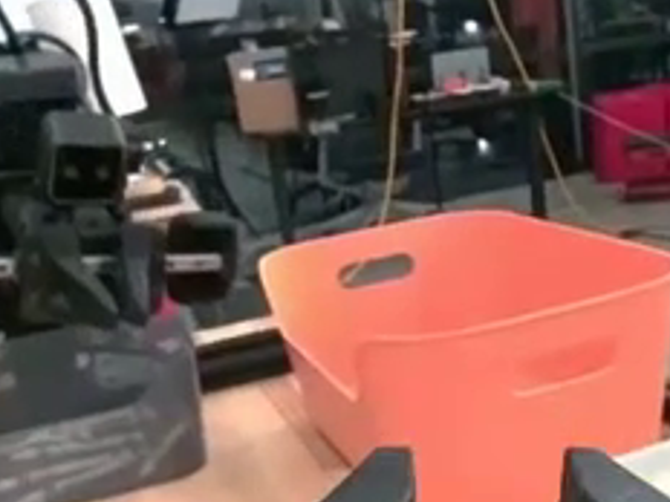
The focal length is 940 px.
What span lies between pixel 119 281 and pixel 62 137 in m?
0.088

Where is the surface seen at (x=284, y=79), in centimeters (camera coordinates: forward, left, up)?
(342.4, 16.9, 59.9)

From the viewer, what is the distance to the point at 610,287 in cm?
55.1

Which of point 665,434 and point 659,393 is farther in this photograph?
point 665,434

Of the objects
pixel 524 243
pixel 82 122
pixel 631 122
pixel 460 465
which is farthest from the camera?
pixel 631 122

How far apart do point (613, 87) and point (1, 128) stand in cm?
436.7

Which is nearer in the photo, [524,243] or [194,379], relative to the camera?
[194,379]

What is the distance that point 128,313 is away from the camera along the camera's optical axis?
56.4 centimetres

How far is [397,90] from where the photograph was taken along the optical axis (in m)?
3.547

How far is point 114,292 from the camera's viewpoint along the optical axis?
22.81 inches

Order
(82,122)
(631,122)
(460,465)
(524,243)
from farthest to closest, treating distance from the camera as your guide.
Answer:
(631,122) → (524,243) → (82,122) → (460,465)

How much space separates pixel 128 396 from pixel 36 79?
7.95 inches

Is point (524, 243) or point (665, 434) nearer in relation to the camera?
point (665, 434)

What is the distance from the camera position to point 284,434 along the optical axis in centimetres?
64.7

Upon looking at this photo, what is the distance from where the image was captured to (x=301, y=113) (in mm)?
3461

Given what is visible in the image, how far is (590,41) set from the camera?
4523 millimetres

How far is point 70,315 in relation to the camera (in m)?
0.555

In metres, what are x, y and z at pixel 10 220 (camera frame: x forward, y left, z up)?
(0.586, 0.194, 0.017)

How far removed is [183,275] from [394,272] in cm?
16.3

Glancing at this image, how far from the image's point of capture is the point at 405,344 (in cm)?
42.6

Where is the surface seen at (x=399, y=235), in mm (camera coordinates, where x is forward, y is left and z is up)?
(696, -49, 11)

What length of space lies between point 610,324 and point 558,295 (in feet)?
0.549

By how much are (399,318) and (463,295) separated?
2.02 inches
